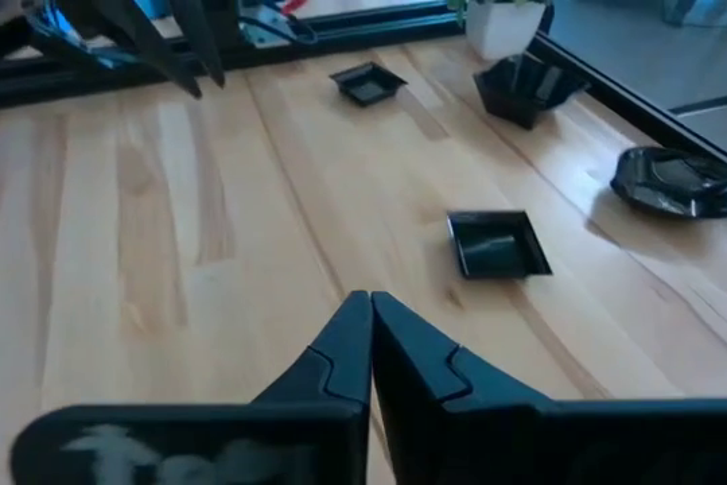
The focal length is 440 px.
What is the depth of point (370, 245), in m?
0.330
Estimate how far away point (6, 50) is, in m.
0.233
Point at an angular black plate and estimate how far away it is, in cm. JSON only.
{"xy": [525, 86], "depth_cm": 44.7}
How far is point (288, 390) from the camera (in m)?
0.061
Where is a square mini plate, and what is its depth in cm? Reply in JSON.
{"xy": [498, 251], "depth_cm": 31.5}
